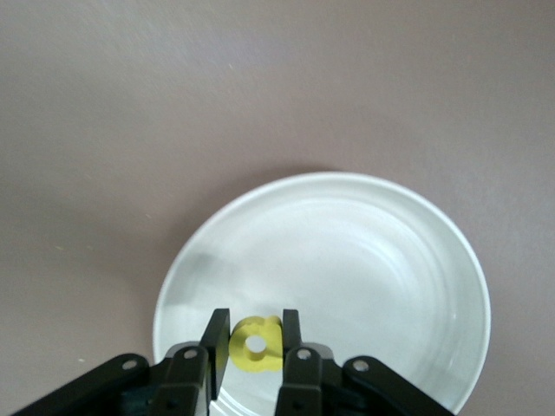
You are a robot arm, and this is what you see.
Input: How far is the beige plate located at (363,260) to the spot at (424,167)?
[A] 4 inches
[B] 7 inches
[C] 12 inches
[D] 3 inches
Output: [D]
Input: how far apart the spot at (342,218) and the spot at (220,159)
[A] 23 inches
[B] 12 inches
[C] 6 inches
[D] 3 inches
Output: [D]
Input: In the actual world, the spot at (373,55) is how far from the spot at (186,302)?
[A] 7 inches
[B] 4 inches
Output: [A]
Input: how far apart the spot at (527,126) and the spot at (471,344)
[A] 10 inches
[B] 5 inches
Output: [B]
